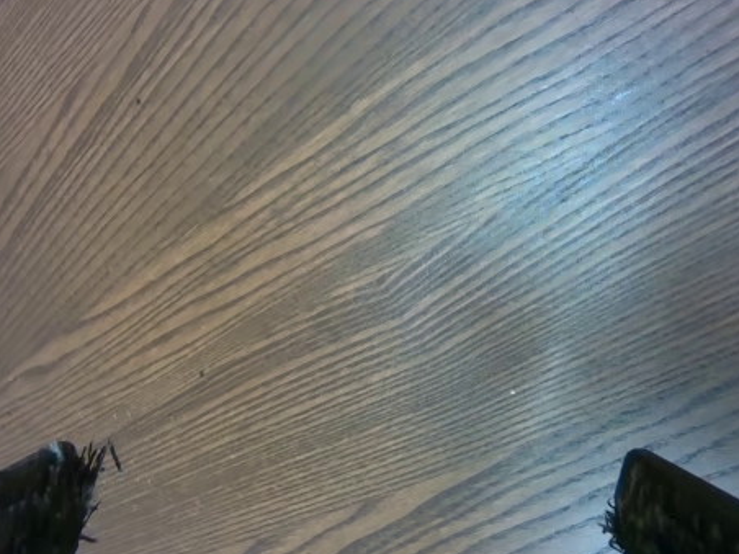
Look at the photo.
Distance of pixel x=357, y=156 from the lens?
240 mm
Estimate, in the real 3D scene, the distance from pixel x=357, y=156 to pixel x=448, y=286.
72 mm
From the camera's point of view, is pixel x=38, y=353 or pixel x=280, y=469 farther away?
pixel x=38, y=353
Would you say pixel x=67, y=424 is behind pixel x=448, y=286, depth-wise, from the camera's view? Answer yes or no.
yes
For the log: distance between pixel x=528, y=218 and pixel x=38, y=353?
328 mm
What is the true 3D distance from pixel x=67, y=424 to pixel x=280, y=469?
169 mm
